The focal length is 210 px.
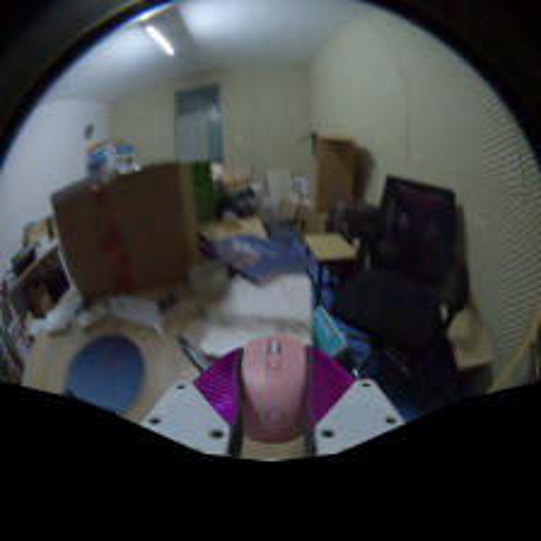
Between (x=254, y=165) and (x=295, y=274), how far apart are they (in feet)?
10.813

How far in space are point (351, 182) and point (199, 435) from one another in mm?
2133

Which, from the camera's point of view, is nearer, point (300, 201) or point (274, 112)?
point (300, 201)

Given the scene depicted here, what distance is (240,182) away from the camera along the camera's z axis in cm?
206.8

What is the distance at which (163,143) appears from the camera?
285.2 cm

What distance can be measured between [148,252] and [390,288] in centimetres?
98.0

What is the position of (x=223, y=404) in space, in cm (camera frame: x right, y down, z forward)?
(-2.3, 6.6, 8.6)

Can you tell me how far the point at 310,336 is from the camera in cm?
33.0

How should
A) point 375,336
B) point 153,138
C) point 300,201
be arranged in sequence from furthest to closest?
point 153,138 > point 300,201 > point 375,336

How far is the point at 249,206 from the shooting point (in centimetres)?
106.7

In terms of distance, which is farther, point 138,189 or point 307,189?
point 307,189

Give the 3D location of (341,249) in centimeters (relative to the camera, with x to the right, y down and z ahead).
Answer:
(46.9, -13.2, 134.4)

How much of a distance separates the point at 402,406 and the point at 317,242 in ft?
3.939

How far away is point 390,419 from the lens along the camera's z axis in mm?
63

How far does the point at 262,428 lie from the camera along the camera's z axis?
4.16 inches

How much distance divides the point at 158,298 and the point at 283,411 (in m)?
0.459

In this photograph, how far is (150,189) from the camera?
400mm

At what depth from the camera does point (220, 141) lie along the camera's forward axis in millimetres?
3047

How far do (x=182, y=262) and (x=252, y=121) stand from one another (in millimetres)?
3473

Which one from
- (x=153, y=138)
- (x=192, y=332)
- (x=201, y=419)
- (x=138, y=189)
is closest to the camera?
(x=201, y=419)

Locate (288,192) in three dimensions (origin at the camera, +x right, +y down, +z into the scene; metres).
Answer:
(0.285, -1.256, 3.245)

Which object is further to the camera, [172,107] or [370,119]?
[172,107]

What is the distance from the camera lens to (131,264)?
461mm
